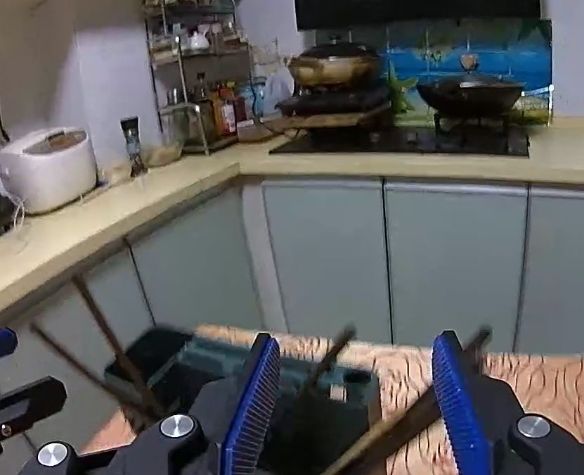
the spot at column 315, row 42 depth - 5.1 feet
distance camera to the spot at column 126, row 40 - 4.2 feet
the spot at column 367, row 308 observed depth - 4.1 feet
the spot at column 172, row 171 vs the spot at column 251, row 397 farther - the spot at column 172, row 171
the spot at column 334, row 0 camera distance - 4.4 feet
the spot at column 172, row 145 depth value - 4.6 feet
